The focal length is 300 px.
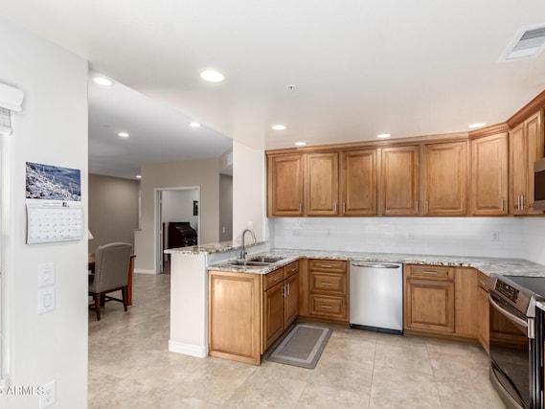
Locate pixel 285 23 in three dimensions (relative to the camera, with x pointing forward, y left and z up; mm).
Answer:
(1475, -68, 898)

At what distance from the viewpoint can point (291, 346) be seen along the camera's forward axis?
3176 mm

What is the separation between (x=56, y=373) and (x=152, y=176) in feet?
18.8

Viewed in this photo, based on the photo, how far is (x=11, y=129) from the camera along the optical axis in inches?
58.9

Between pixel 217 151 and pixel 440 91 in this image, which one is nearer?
pixel 440 91

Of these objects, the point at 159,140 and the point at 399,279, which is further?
the point at 159,140

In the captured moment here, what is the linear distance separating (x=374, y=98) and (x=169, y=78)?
5.17 ft

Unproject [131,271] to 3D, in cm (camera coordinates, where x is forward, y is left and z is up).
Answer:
(470, 217, -104)

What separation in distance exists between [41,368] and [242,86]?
2.09 m

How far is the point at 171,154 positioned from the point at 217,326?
399 centimetres

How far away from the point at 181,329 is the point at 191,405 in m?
0.96

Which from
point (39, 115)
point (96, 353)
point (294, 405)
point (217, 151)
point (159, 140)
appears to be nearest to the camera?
point (39, 115)

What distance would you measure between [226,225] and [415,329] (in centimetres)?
475

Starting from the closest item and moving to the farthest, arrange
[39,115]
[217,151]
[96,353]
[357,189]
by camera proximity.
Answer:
[39,115] → [96,353] → [357,189] → [217,151]

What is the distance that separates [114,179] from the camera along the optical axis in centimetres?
907

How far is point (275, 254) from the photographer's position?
397 centimetres

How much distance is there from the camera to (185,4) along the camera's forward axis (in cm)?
136

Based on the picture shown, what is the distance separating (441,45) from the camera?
1.63 meters

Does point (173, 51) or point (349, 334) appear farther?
point (349, 334)

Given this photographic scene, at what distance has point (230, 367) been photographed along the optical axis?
9.14ft

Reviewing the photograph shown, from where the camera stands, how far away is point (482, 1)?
1287 mm

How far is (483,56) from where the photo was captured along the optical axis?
5.71 ft

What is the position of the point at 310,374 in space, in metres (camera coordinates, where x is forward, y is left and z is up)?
(2.63, -0.34, -1.50)
